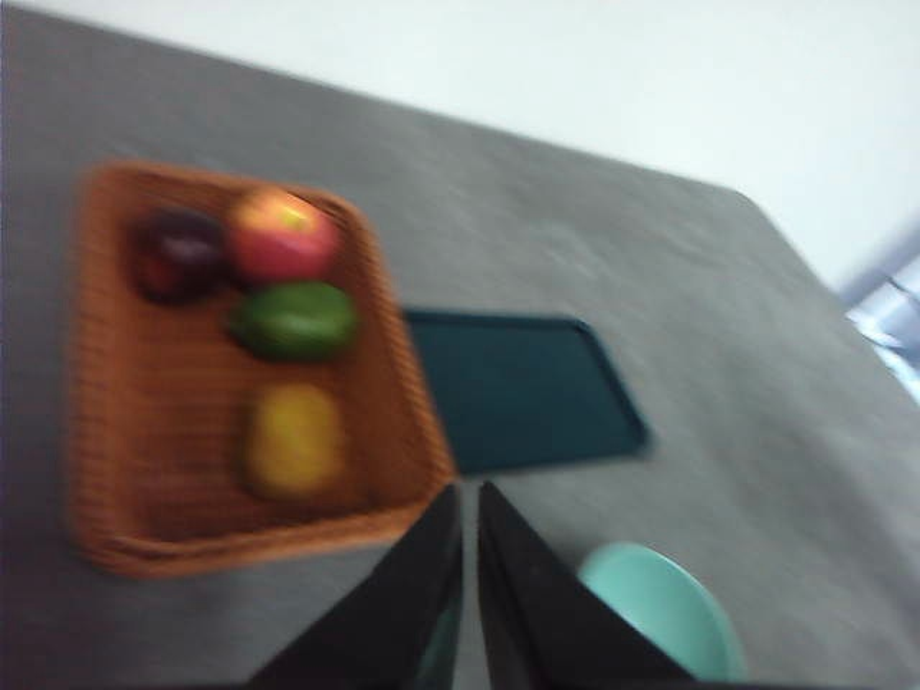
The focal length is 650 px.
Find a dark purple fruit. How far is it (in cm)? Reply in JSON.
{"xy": [181, 253], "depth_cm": 41.3}
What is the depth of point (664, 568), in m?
0.449
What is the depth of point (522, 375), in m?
0.582
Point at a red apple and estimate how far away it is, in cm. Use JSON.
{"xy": [285, 236], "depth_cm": 44.5}
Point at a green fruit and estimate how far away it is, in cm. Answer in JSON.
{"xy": [296, 319], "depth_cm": 42.8}
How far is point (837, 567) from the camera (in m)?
0.618
